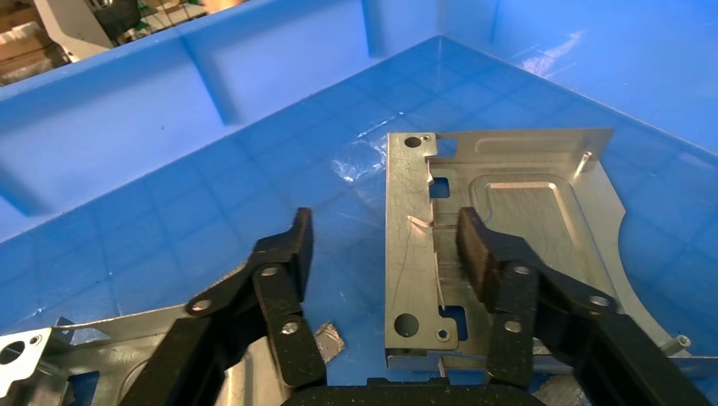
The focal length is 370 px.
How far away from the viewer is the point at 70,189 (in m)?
0.233

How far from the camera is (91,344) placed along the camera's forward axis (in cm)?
16.9

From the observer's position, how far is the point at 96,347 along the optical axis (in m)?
0.169

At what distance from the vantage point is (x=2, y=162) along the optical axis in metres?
0.204

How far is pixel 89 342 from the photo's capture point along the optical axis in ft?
0.552
